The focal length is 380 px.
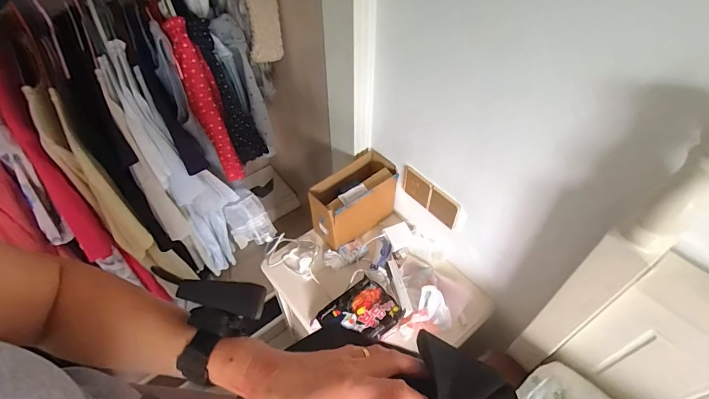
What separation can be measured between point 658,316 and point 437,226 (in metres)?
0.52

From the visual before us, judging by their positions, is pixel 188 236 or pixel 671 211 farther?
pixel 188 236

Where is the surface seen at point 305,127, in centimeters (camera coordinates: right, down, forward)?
(-17.2, -25.4, 134.2)

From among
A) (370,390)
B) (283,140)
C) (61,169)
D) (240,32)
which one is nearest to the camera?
(370,390)

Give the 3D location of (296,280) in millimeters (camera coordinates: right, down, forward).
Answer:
(-147, 205, 958)

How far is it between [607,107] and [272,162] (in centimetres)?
119.6

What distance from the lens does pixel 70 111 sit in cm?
70.0

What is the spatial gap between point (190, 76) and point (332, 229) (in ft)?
1.49

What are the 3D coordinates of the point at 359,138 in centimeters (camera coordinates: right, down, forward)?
(1.4, -15.9, 99.2)

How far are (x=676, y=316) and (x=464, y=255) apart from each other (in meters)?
0.46

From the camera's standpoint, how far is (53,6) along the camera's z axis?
29.14 inches

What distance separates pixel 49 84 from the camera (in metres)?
0.69

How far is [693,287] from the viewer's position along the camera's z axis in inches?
19.80

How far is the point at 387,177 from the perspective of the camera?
954 millimetres

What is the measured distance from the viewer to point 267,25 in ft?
2.98

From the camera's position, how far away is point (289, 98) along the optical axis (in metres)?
1.24

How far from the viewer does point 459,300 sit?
915 millimetres

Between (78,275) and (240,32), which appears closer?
(78,275)

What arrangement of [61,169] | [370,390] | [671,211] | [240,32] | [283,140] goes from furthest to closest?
[283,140], [240,32], [61,169], [671,211], [370,390]

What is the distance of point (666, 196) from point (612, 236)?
0.293ft

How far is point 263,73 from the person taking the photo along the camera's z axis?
3.372ft

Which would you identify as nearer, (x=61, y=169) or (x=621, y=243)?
(x=621, y=243)

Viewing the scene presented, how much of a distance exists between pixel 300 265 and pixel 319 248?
2.70 inches
